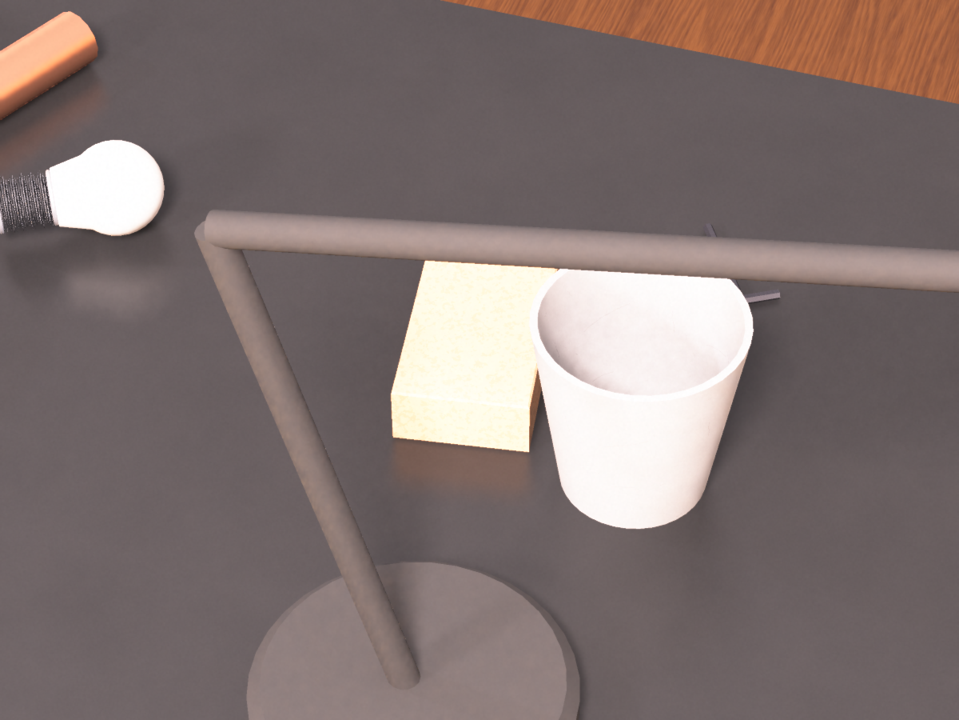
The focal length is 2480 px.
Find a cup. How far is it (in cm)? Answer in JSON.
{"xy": [640, 355], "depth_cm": 100.0}
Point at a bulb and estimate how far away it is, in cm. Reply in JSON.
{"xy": [89, 192], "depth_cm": 108.0}
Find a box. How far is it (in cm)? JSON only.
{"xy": [470, 358], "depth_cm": 101.3}
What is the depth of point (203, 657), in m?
0.937
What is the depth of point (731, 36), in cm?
241.9
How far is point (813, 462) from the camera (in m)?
1.007
